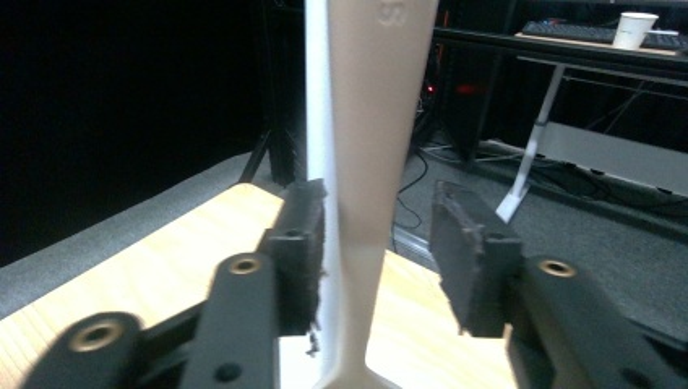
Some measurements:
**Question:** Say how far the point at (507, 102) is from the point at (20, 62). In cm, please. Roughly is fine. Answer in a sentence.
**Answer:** The distance is about 206 centimeters.

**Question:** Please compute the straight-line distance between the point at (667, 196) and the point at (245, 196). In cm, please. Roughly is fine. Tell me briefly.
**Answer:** roughly 207 centimeters

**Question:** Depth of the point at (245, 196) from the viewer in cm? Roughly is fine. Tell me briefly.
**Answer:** Maybe 63 centimeters.

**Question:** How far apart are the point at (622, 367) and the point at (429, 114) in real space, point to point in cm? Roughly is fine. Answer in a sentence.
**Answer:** It comes to 226 centimeters.

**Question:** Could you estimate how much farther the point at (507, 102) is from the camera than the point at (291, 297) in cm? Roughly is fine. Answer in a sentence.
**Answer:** The gap is 186 centimeters.

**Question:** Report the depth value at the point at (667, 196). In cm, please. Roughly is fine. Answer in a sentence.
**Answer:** The depth is 171 centimeters.

